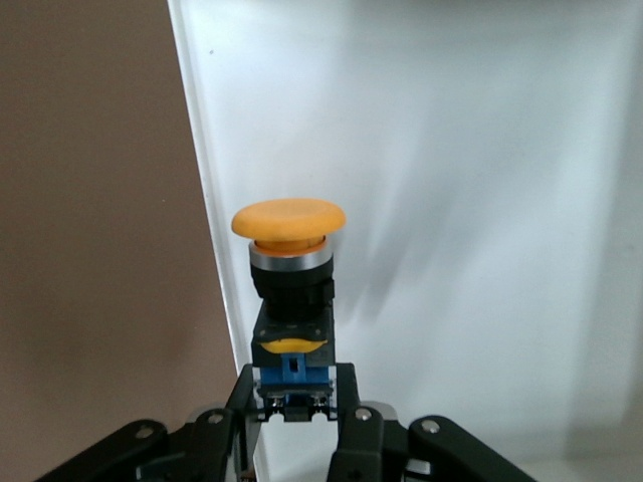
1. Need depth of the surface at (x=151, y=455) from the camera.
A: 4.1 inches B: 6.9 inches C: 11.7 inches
A
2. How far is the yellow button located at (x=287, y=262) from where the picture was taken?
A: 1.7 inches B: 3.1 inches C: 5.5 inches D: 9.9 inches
C
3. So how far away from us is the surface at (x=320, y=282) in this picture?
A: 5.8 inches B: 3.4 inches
A
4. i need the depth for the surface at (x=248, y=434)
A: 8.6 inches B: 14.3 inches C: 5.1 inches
C
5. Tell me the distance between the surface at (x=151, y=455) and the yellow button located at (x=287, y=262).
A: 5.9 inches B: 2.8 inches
B
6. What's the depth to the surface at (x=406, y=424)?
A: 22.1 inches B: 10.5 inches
B
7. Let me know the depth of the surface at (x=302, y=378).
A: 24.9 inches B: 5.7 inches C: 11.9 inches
B
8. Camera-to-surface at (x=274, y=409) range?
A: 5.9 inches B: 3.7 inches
A
